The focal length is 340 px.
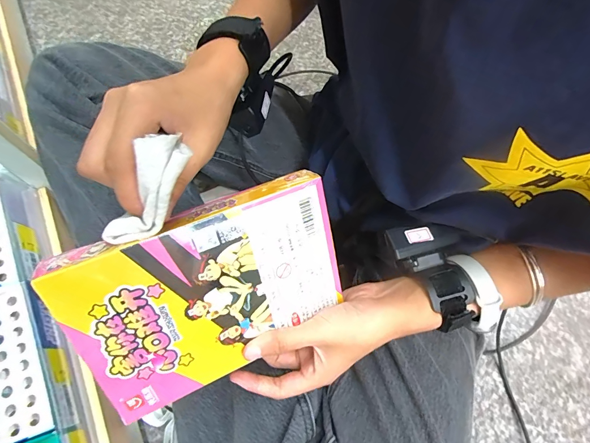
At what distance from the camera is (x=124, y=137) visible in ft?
0.65

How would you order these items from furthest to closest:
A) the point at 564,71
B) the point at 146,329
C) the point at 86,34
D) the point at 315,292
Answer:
the point at 86,34 → the point at 315,292 → the point at 146,329 → the point at 564,71

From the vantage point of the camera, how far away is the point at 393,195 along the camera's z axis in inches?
12.39

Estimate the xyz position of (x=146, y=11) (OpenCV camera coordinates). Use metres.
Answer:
(-0.336, -0.476, 0.767)

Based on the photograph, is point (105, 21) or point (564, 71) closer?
point (564, 71)

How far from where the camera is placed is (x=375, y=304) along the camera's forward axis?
0.28m

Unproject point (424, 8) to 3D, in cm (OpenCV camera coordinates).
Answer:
(7.3, -12.1, 19.2)

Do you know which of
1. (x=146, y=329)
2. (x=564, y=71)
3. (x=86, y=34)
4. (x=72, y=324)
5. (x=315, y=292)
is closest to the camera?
(x=564, y=71)

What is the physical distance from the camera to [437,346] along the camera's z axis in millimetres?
335

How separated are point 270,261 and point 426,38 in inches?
6.92

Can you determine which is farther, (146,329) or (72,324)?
(146,329)

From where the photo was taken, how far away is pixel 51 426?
12.17 inches

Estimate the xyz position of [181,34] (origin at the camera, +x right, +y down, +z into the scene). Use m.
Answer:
(-0.255, -0.421, 0.760)

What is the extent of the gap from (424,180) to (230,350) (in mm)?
205

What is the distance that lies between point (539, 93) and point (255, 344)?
9.61 inches

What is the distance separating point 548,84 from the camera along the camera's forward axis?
0.17 meters

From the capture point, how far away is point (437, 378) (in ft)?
1.02

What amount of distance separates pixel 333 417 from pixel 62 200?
0.41 metres

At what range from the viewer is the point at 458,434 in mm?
292

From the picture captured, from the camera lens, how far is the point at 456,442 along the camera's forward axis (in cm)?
28.8

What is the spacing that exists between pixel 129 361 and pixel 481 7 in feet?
0.95

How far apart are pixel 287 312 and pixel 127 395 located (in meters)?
0.13

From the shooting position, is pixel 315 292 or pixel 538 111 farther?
pixel 315 292
